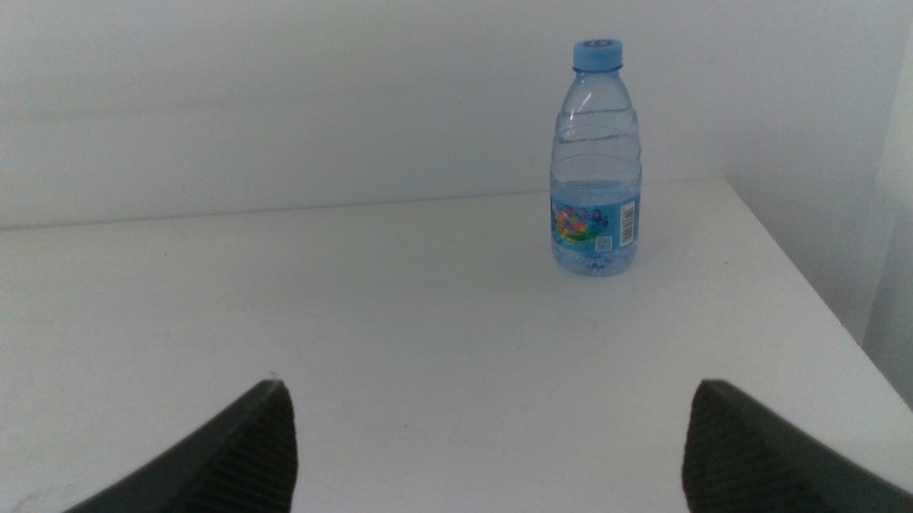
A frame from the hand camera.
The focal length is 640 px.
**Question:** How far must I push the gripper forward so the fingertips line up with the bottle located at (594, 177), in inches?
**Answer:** roughly 13.6 in

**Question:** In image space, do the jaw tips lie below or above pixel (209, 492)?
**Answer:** above

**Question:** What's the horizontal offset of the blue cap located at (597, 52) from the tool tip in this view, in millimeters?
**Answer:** right 85 mm

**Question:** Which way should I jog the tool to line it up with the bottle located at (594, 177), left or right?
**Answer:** right

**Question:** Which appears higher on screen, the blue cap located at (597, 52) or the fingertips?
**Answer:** the blue cap located at (597, 52)

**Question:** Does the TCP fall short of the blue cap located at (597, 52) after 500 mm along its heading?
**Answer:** nope

